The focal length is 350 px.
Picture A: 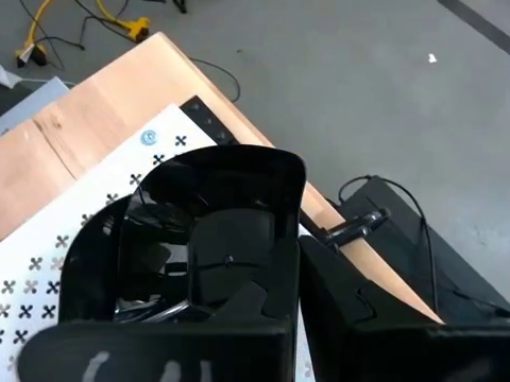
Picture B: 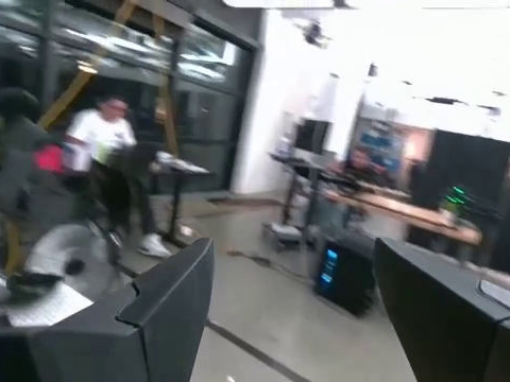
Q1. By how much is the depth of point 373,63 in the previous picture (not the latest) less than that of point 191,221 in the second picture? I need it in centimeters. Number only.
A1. 274.2

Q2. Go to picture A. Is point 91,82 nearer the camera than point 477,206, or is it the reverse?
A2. point 91,82

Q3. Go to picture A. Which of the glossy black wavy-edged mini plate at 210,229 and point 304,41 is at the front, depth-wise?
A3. glossy black wavy-edged mini plate at 210,229

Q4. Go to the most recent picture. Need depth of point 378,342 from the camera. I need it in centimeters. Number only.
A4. 237.2

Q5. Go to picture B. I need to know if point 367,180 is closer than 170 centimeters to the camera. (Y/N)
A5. N

